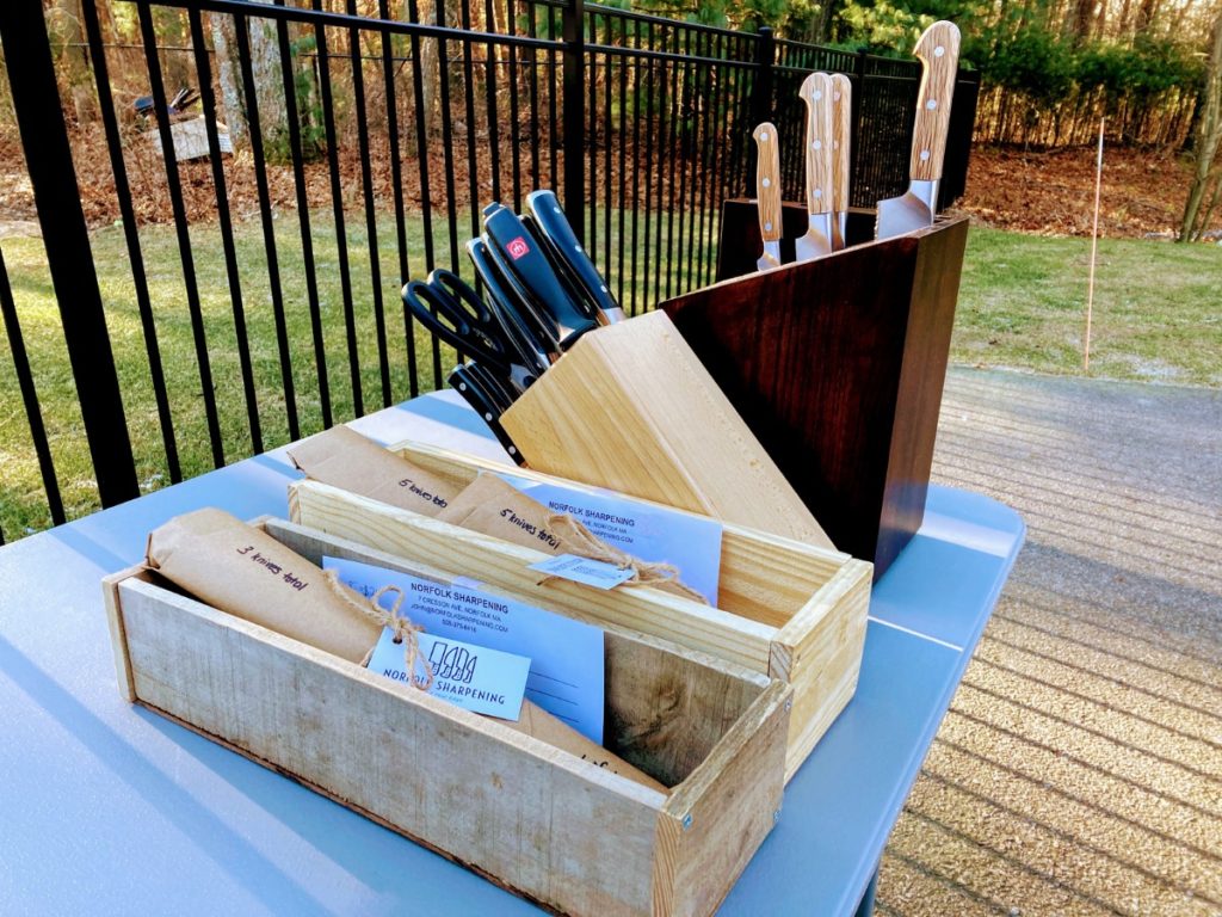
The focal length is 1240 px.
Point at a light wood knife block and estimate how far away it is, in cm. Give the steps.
Pixel: (653, 429)
Opposite edges: (545, 373), (831, 545)
Size in pixels = sqrt((831 - 545)^2 + (545 - 373)^2) = 334 px
Physical size ≈ 22.6 cm
Depth = focal length * physical size / size in pixels = 1240 * 22.6 / 334 = 83.9 cm
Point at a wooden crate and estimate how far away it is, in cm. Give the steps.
Pixel: (753, 591)
Opposite edges: (294, 488), (861, 650)
Size in pixels = sqrt((861 - 294)^2 + (650 - 488)^2) = 590 px
Physical size ≈ 34.9 cm
Depth = focal length * physical size / size in pixels = 1240 * 34.9 / 590 = 73.3 cm
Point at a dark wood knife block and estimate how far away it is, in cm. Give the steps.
Pixel: (837, 365)
Opposite edges: (785, 204), (893, 560)
Size in pixels = sqrt((893 - 785)^2 + (560 - 204)^2) = 372 px
Physical size ≈ 26.4 cm
Depth = focal length * physical size / size in pixels = 1240 * 26.4 / 372 = 88.0 cm
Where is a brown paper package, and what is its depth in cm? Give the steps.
Pixel: (307, 607)
Opposite edges: (156, 529), (666, 791)
Size in pixels = sqrt((666 - 156)^2 + (791 - 529)^2) = 573 px
Physical size ≈ 32.6 cm
Depth = focal length * physical size / size in pixels = 1240 * 32.6 / 573 = 70.5 cm
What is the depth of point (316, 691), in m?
0.640
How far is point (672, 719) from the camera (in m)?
0.663
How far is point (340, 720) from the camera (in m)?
0.636
